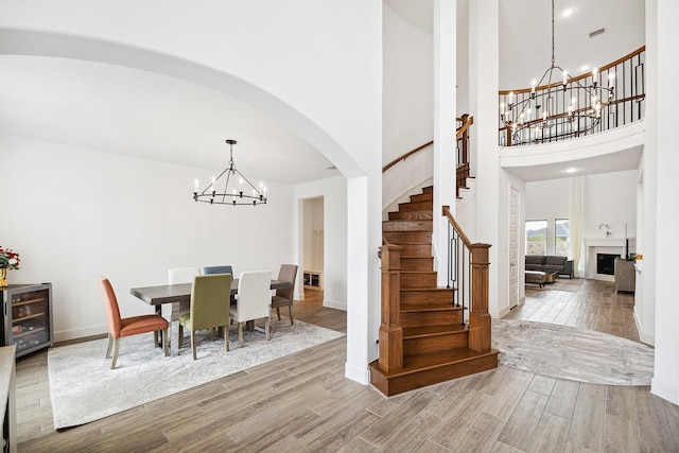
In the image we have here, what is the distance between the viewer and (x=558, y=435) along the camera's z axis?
2.05 meters

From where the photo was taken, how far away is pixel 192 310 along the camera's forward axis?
11.0 ft

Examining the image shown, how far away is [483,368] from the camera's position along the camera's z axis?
3.01 metres

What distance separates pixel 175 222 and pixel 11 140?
219cm

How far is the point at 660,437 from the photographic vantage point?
6.58 feet

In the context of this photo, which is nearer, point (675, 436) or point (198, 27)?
point (198, 27)

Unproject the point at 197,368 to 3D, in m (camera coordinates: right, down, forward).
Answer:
(-1.49, 1.49, 3.18)

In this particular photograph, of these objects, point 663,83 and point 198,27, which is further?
point 663,83

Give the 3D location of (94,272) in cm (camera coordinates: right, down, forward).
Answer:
(-358, 67, 442)

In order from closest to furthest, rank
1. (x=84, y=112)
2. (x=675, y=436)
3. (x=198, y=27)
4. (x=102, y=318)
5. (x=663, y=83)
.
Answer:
(x=198, y=27) → (x=675, y=436) → (x=663, y=83) → (x=84, y=112) → (x=102, y=318)

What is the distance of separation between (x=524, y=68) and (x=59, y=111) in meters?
8.86

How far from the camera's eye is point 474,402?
2.45m

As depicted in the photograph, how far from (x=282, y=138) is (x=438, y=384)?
3.27 m

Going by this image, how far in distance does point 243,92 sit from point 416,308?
2.81 metres

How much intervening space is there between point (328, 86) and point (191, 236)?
13.7 feet

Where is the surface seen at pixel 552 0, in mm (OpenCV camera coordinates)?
(3701, -3932, 5262)

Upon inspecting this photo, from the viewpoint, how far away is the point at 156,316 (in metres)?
3.60

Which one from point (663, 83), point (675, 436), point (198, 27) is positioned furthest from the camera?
point (663, 83)

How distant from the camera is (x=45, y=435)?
210 cm

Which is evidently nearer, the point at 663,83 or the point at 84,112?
the point at 663,83

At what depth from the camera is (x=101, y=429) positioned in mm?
2178

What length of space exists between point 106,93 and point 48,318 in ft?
9.78

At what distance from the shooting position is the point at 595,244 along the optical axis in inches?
372
